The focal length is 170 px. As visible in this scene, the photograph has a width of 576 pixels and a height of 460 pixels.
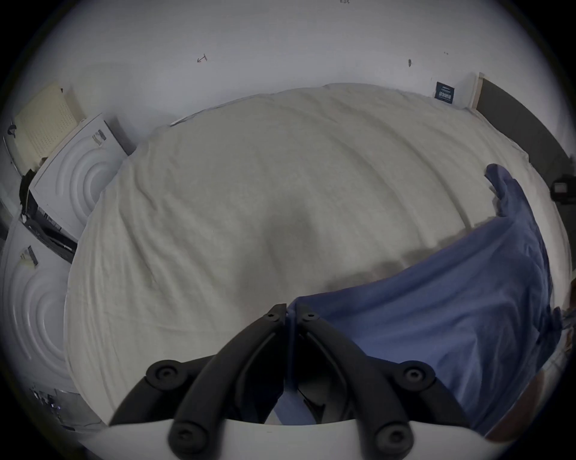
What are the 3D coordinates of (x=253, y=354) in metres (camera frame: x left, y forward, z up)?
(0.014, 0.057, -0.051)

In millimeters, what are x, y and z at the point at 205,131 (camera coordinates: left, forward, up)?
(238, 397, 284)

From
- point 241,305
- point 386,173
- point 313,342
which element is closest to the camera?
point 313,342

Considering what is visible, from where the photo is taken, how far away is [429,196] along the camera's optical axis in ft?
0.602

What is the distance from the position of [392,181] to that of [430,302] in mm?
164

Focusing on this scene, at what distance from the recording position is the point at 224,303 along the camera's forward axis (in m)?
0.154

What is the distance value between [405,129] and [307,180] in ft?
0.971

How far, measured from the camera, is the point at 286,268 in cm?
16.5

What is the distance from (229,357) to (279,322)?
0.036m

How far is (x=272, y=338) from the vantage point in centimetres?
7.3

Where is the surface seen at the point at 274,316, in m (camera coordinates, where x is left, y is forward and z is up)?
(0.008, 0.089, -0.049)

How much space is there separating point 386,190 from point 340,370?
0.214m

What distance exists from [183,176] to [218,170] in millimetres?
83

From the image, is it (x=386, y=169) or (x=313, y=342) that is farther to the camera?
(x=386, y=169)

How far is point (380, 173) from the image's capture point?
8.43 inches

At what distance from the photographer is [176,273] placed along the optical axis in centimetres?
17.7

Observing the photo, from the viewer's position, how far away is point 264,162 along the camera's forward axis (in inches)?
10.19

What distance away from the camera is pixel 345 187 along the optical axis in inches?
8.18

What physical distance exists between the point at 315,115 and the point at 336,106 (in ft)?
0.304

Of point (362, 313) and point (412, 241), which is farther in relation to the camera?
point (412, 241)

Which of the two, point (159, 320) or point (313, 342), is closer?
point (313, 342)

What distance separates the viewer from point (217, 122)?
421 mm

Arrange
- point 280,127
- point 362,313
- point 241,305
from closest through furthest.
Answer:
point 362,313 < point 241,305 < point 280,127
